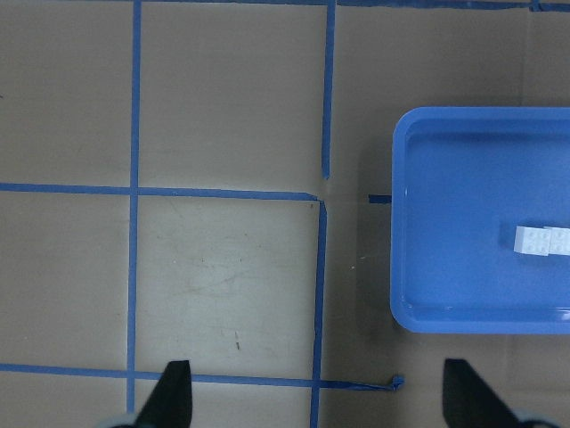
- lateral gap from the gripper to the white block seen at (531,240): Right by 27.7 centimeters.
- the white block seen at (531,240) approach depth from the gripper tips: 33.7 centimeters.
